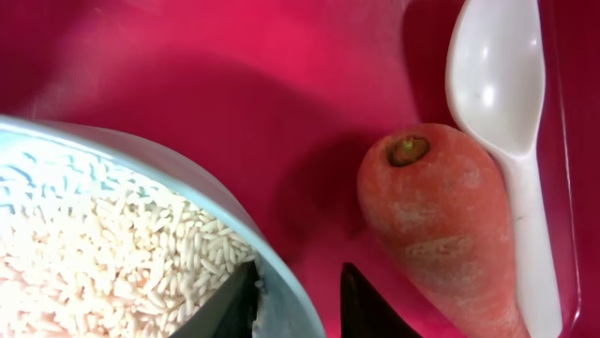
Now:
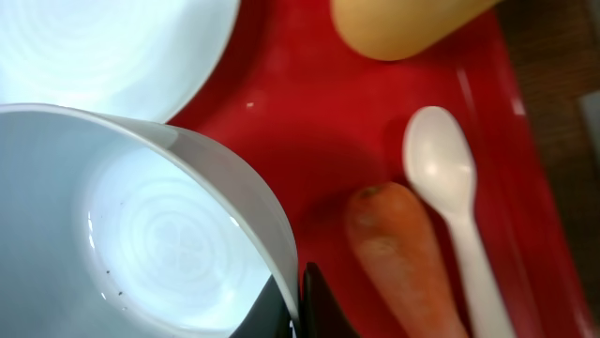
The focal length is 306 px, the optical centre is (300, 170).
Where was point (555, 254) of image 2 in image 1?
out of view
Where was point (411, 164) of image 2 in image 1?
[461, 90]
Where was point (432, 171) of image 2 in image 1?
[492, 97]
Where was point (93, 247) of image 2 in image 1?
out of view
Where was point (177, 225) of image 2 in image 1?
out of view
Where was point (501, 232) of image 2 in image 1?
[559, 162]
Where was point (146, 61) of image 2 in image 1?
out of view
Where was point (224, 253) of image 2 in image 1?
out of view
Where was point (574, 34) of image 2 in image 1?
out of view
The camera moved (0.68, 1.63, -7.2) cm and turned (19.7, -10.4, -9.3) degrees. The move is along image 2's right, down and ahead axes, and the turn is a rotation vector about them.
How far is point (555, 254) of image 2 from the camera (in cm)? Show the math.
In image 1: out of view, so can't triangulate
Depth by eye ≈ 14.5 cm
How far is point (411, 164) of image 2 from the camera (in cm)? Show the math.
In image 1: (461, 90)
Lens distortion: small
With the camera's turn undone = (461, 90) rotated by (-19.7, 10.4, 9.3) degrees = (540, 228)
Parallax in x = 540 - 411 = 129 px
Pixels from centre = 540 - 300 = 240 px
Depth = (focal length * move right - pixels from centre * move ahead) / parallax = (306 * 0.68 - 240 * (-7.2)) / 129 = (208.08 - (-1728)) / 129 = 1936.08 / 129 = 15.0 cm
